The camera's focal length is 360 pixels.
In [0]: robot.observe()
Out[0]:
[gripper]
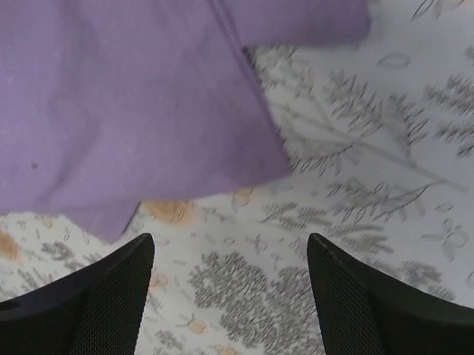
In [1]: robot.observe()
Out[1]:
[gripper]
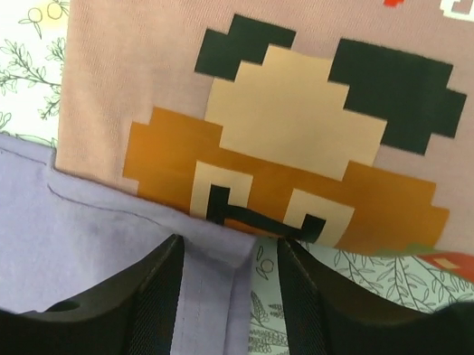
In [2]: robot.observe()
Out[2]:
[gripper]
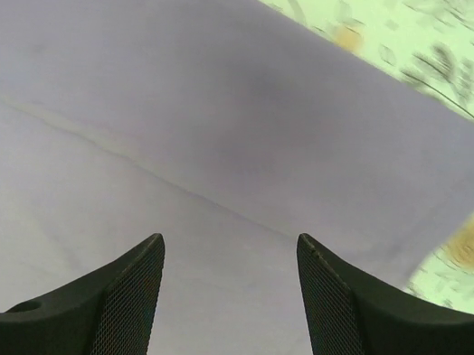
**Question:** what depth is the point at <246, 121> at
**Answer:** It's about 21.3 cm away.

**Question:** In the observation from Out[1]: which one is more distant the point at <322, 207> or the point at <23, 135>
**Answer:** Probably the point at <23, 135>.

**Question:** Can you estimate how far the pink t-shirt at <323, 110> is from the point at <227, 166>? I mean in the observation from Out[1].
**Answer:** Estimated: 3.5 cm.

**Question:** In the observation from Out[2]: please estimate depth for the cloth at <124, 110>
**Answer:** Around 21.6 cm.

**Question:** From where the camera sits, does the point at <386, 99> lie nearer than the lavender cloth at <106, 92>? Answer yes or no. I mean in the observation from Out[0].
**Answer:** yes

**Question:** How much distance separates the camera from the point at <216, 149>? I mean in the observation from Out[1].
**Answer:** That's 11.9 cm.

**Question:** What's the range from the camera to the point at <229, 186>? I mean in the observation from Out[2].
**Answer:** Its depth is about 22.8 cm.

